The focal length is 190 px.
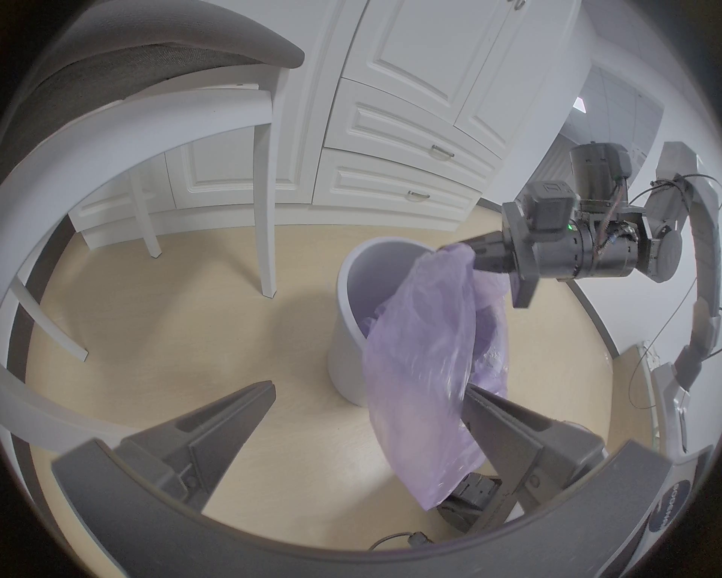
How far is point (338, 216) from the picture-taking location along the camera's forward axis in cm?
66.0

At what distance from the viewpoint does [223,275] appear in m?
0.421

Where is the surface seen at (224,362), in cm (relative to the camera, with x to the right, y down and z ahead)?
(-25.6, 13.6, 30.7)

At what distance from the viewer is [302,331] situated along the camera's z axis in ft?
1.314

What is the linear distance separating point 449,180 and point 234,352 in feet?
2.915

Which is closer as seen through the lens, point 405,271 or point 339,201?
point 405,271

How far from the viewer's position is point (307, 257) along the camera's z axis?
1.781 feet

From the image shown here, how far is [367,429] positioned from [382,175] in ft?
2.242

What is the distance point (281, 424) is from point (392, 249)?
34.3 cm

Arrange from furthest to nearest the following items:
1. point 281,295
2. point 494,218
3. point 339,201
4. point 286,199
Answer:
1. point 494,218
2. point 339,201
3. point 286,199
4. point 281,295

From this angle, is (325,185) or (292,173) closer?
(292,173)

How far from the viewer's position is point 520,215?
0.157 m

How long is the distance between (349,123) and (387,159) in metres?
0.170

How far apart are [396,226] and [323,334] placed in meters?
0.590

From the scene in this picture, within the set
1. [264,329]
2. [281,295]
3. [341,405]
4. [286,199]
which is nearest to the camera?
[341,405]

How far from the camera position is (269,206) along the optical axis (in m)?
0.268

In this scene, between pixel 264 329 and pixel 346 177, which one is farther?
pixel 346 177

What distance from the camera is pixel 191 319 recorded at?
329 millimetres

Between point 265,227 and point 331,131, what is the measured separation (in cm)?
33.8

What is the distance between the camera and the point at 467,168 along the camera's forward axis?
0.645m

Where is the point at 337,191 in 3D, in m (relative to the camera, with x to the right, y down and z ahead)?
(-0.074, -0.308, 0.572)

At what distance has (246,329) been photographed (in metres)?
0.362

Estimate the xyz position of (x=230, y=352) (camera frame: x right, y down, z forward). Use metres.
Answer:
(-0.251, 0.120, 0.322)
